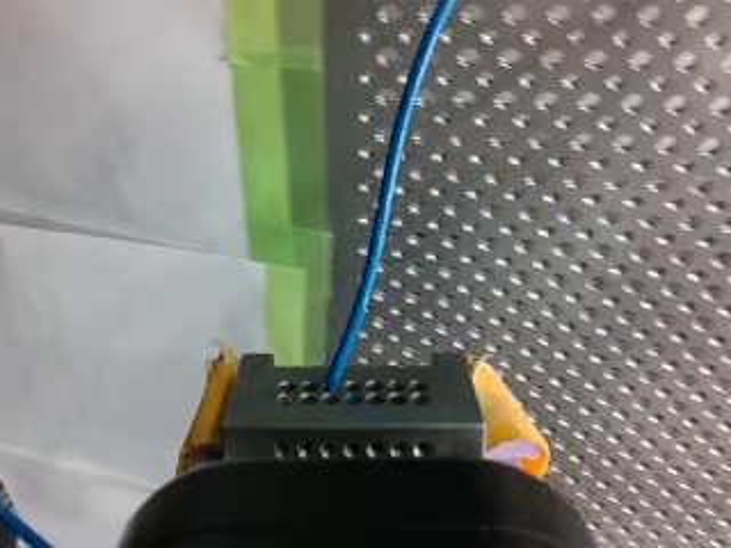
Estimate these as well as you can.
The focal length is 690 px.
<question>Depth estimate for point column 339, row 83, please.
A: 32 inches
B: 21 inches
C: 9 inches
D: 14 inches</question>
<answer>D</answer>
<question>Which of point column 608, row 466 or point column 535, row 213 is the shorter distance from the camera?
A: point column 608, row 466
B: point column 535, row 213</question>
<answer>B</answer>
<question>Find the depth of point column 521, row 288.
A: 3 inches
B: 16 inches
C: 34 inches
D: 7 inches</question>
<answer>B</answer>
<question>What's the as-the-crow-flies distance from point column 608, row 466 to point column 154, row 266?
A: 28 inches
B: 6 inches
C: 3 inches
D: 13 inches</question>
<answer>D</answer>
